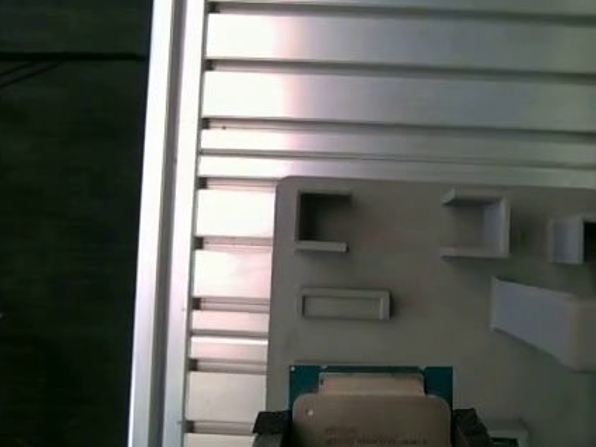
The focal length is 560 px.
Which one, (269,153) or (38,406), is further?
(38,406)

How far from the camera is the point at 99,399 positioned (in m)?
1.244

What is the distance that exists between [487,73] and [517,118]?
0.121ft

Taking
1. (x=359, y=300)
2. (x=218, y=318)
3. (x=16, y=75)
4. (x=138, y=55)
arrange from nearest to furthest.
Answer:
(x=359, y=300) → (x=218, y=318) → (x=16, y=75) → (x=138, y=55)

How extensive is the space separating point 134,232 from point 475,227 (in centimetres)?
102.1

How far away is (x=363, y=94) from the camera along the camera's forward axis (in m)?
0.369

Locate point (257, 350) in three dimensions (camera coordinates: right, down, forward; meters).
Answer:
(-0.026, 0.083, 0.367)

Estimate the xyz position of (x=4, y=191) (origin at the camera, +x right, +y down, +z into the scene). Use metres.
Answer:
(-0.655, -0.072, 1.289)

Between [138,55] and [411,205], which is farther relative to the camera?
[138,55]

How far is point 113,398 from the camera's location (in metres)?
1.241

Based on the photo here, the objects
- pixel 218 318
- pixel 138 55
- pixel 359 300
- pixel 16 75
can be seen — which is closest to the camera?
pixel 359 300

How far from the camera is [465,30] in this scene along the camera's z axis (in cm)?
36.5

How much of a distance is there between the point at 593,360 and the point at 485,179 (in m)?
0.172

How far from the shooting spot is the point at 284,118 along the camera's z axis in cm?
37.3

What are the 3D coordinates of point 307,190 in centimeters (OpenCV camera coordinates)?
(0.6, -1.9, 32.6)

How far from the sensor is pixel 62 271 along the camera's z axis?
4.156 feet

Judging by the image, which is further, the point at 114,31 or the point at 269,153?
the point at 114,31

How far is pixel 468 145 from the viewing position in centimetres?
36.2

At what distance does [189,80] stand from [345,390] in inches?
10.99

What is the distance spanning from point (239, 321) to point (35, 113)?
1121 mm

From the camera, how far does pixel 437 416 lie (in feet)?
0.482

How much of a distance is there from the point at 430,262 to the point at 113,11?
3.874 feet

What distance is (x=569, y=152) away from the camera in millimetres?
356
